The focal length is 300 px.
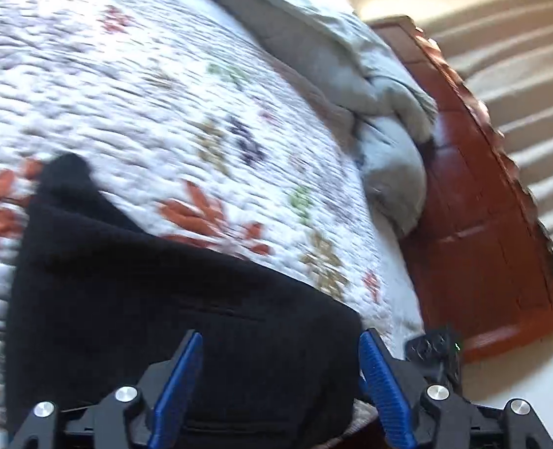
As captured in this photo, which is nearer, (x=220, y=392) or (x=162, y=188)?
(x=220, y=392)

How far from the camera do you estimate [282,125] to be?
1.864 ft

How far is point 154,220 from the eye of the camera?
0.248 meters

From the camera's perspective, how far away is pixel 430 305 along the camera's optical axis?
0.904m

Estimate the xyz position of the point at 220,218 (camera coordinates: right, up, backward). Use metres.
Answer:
(-0.059, 0.007, -0.315)

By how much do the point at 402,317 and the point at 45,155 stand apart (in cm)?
78.4

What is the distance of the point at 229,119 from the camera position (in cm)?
42.3

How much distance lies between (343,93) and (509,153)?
0.766 meters

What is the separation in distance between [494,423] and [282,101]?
656mm

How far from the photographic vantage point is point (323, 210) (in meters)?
0.551

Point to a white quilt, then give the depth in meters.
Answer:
(94, 83), 0.244 meters

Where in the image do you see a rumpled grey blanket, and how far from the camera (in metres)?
(331,48), 0.719 metres

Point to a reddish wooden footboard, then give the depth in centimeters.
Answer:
[478,216], 92.6 centimeters

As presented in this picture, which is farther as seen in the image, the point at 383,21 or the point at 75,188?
the point at 383,21

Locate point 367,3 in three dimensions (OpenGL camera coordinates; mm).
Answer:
(630, 1611, -1663)

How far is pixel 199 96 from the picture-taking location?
15.32 inches

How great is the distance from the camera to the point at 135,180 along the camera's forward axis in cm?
24.7

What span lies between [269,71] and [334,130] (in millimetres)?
258

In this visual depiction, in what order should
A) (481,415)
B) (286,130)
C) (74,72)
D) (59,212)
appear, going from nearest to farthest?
(481,415)
(59,212)
(74,72)
(286,130)

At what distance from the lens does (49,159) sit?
185mm
